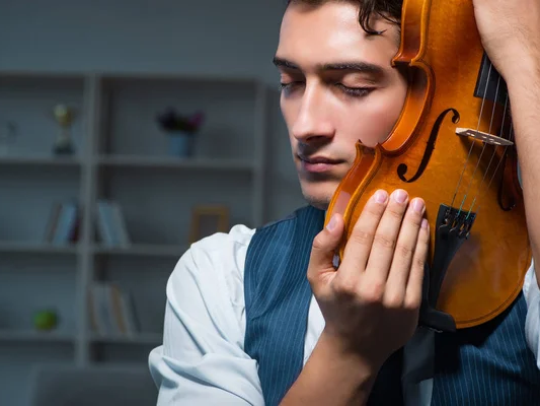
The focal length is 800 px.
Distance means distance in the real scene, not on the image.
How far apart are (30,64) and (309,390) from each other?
4665 millimetres

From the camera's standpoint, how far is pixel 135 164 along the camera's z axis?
4.84 m

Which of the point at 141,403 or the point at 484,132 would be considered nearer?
the point at 484,132

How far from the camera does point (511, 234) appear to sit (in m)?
1.03

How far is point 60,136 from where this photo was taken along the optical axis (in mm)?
5145

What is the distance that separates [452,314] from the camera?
1002 mm

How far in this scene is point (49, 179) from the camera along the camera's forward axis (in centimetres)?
516

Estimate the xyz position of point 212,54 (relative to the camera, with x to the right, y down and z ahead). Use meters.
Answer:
(-0.37, -0.96, 5.21)

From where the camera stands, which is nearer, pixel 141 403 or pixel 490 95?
pixel 490 95

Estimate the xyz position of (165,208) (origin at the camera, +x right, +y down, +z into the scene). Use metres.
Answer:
(-0.66, 0.04, 5.14)

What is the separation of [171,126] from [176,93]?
0.35m

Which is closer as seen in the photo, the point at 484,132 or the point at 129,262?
the point at 484,132

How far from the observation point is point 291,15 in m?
1.18

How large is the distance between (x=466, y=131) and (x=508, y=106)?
0.09m

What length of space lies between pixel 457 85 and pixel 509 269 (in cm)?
25

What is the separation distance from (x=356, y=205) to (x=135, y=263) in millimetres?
4345

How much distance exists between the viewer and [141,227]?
5.15 metres

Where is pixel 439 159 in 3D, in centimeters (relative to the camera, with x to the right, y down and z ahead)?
(21, -5, 97)

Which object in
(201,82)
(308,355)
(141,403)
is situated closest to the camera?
(308,355)

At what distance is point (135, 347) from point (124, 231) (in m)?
0.80

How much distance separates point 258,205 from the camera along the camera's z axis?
4.84m

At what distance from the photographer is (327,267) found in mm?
974

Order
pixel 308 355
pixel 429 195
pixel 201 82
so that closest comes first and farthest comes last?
pixel 429 195
pixel 308 355
pixel 201 82
